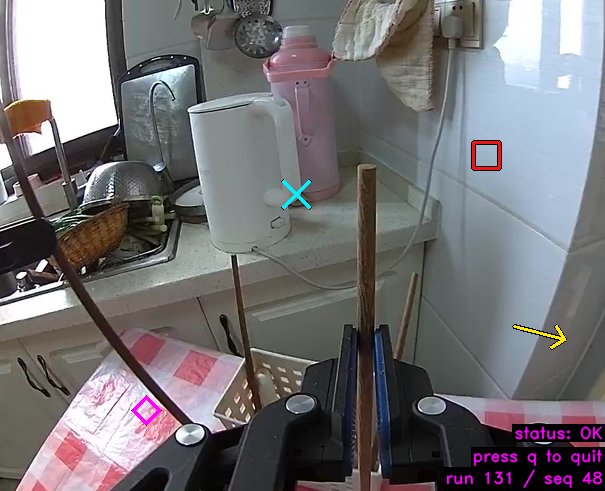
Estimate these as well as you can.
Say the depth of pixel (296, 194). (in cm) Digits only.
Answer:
54.5
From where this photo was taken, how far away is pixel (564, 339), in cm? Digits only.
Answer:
42.8
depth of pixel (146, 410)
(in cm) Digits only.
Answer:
44.5
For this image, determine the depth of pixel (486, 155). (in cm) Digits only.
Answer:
44.2
